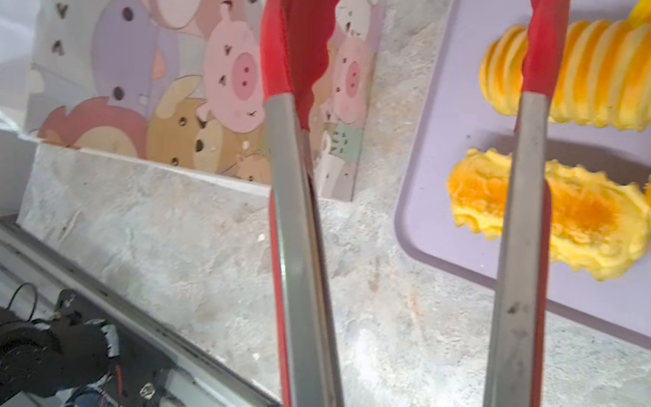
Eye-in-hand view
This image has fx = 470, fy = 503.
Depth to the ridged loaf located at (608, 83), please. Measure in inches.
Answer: The ridged loaf located at (608, 83) sits about 10.3 inches away.
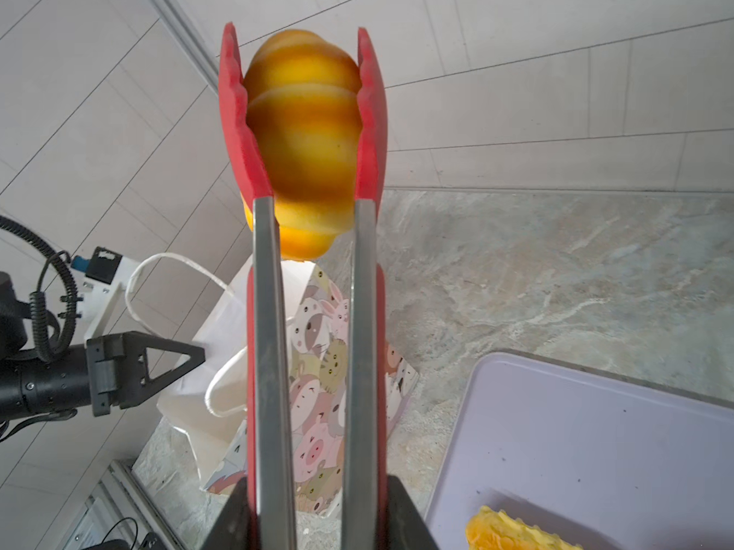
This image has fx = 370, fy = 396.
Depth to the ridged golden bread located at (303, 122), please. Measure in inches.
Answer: The ridged golden bread located at (303, 122) sits about 4.7 inches away.
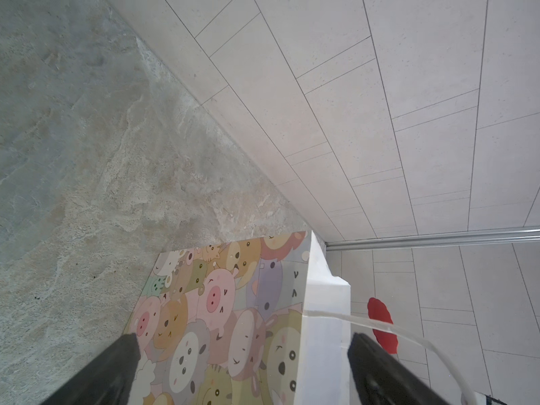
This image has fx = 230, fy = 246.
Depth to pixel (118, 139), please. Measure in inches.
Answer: Pixel (118, 139) sits about 12.7 inches away.
